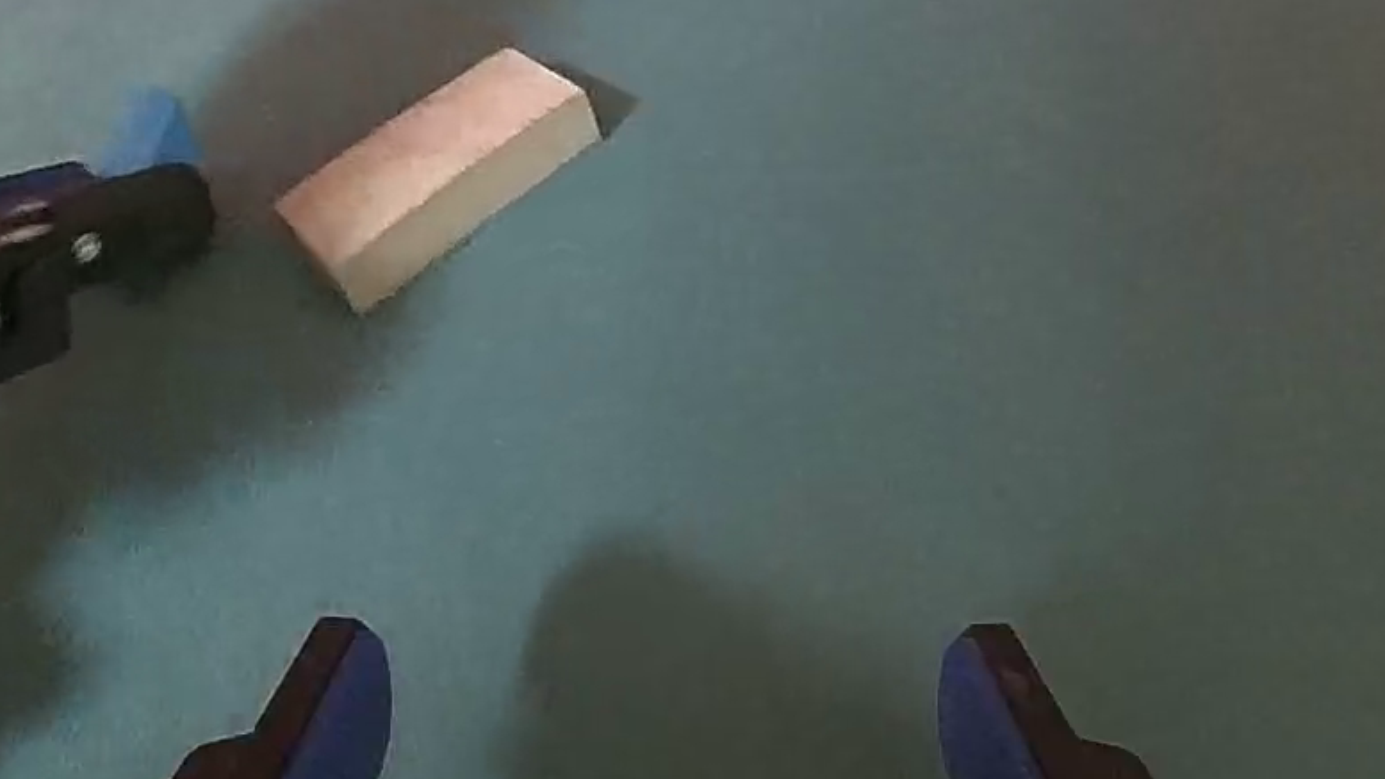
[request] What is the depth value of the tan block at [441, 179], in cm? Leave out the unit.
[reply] 19.7
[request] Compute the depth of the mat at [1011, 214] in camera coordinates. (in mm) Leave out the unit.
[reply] 184
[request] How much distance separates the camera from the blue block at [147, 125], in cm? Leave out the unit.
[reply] 20.6
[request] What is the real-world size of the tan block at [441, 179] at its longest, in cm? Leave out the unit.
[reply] 6.0
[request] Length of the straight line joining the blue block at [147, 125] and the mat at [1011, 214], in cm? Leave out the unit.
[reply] 16.9
